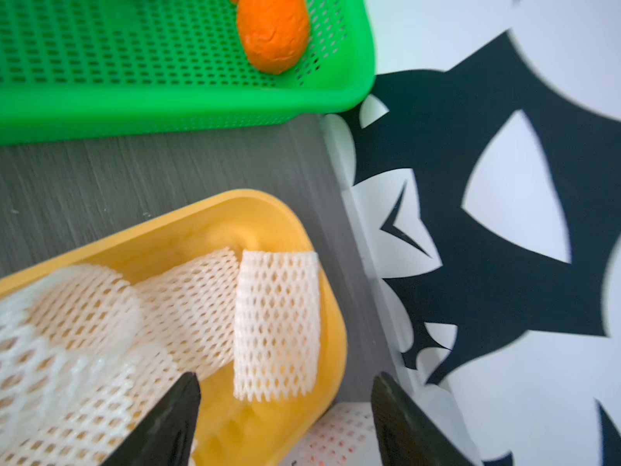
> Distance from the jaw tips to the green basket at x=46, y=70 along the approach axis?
16.1 centimetres.
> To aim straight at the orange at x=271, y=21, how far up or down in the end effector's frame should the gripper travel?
Move 14.2 centimetres up.
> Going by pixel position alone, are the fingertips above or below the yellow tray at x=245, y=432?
In the camera image, the fingertips are above the yellow tray at x=245, y=432.
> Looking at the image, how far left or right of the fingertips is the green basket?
18.4 centimetres left, more or less.
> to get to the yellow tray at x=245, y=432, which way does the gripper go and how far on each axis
Estimate: 3.5 centimetres left, 12.9 centimetres down and 5.4 centimetres forward.
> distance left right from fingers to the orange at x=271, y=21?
That's 1.9 centimetres left.
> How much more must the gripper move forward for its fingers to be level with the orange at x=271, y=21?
Around 22.3 centimetres to go.
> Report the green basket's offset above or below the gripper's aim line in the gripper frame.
About 10.4 centimetres up.
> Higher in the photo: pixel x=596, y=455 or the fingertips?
The fingertips are higher in the photo.
